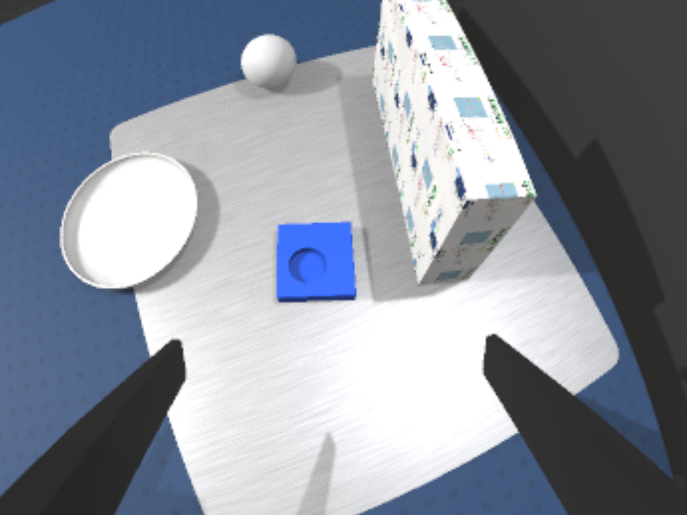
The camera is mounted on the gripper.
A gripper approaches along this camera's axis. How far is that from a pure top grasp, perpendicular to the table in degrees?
24
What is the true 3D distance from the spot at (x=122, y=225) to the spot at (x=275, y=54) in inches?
8
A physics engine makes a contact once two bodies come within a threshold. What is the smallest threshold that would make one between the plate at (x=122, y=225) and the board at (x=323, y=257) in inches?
3
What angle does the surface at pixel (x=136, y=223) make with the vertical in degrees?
90
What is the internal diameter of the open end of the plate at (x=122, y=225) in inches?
5
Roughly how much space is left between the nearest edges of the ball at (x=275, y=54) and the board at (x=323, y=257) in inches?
6
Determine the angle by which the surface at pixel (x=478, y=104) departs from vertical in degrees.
90
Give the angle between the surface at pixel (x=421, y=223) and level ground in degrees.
90
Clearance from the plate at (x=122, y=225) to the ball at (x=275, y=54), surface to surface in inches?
4
